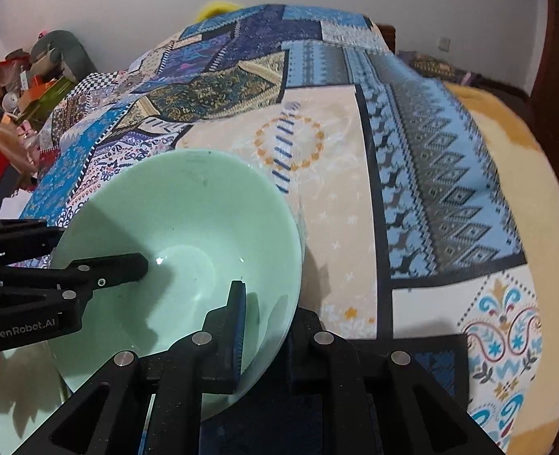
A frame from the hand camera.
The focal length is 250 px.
Prompt: Estimate the camera's range to the point at 51,329. Answer in a sentence.
Response: The estimated depth of the point at 51,329 from the camera is 2.6 inches.

Prompt: Depth of the point at 349,415 from the viewer? Answer in a sentence.
Response: The estimated depth of the point at 349,415 from the camera is 1.9 inches.

Prompt: Please tell me the depth of the point at 332,141 as seen from the camera. Answer in a sentence.
Response: The z-distance from the camera to the point at 332,141 is 7.1 inches.

Prompt: How much farther off is the point at 226,132 than the point at 79,299? Answer in a sentence.
Response: The point at 226,132 sits deeper in the scene than the point at 79,299, by 4.7 inches.

Prompt: How far is the point at 435,313 from me, looking through this camera? Answer in a sentence.
Response: The scene depth at the point at 435,313 is 4.1 inches.

